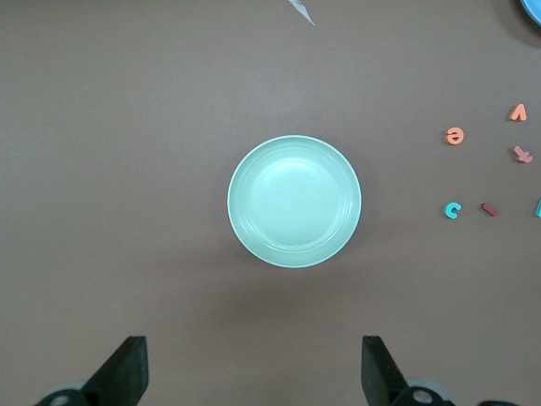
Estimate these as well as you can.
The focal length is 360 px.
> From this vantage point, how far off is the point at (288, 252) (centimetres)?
about 55.6 centimetres
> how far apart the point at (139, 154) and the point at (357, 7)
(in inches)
about 15.4 inches
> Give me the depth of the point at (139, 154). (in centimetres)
about 55.5 centimetres
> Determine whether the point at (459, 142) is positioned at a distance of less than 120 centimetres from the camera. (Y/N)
Y
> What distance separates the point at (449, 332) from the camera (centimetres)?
about 58.3 centimetres
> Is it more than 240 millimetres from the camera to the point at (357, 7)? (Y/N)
Y
